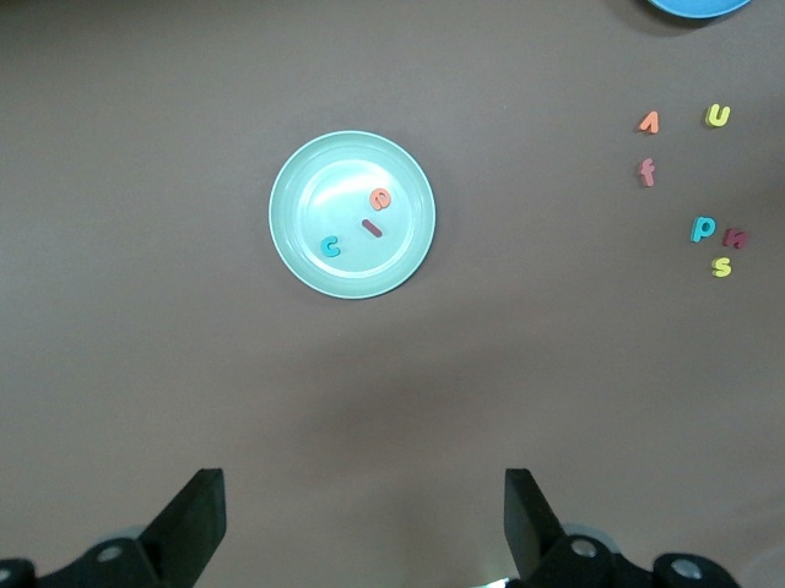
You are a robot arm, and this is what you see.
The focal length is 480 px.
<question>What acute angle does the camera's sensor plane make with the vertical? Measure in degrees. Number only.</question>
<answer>82</answer>
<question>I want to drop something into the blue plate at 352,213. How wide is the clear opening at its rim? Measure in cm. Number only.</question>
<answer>19</answer>
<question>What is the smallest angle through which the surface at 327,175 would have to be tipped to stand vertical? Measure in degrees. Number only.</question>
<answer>85</answer>
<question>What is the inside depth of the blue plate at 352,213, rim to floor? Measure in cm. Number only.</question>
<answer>2</answer>
